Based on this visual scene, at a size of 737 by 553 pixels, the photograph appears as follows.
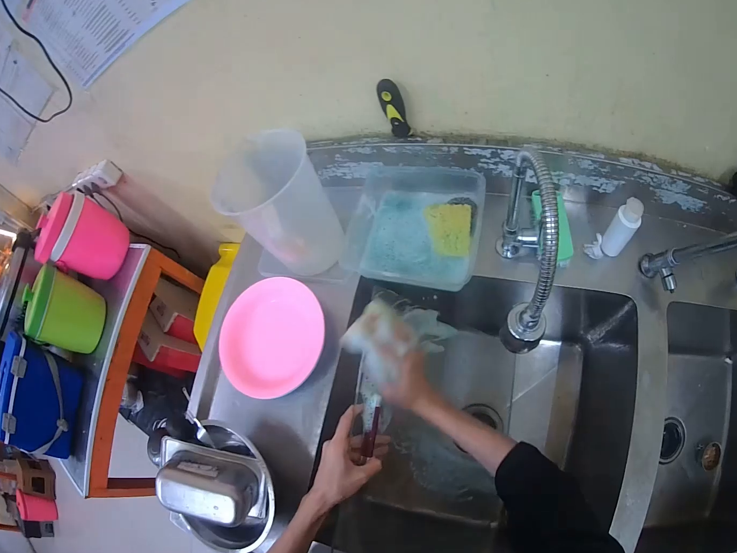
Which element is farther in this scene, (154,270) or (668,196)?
(154,270)

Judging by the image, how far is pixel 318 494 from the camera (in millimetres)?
327

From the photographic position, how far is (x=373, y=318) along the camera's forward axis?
42.5cm

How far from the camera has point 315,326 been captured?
0.484 metres

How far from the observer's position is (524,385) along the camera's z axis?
2.191 ft

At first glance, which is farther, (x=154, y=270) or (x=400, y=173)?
(x=154, y=270)

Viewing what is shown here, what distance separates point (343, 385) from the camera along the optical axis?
474mm

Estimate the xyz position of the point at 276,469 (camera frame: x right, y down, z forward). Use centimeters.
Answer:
(-14.7, 30.0, 44.0)

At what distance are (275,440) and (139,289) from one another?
67.0 cm

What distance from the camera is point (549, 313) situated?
71.0 cm

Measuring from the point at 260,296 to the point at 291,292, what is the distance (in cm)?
5.8

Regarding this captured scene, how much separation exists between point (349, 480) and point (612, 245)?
50.3cm

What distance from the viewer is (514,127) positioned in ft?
1.345

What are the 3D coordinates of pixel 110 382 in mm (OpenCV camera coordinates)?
(-740, 291, 691)

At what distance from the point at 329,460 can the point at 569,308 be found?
68.2 cm

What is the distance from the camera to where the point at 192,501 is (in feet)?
1.034

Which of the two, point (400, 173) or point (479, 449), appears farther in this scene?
point (400, 173)

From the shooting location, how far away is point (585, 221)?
1.534ft

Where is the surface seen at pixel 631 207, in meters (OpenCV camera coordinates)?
(0.352, -0.097, 0.334)

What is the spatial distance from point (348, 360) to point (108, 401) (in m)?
0.777

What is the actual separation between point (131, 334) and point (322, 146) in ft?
2.554
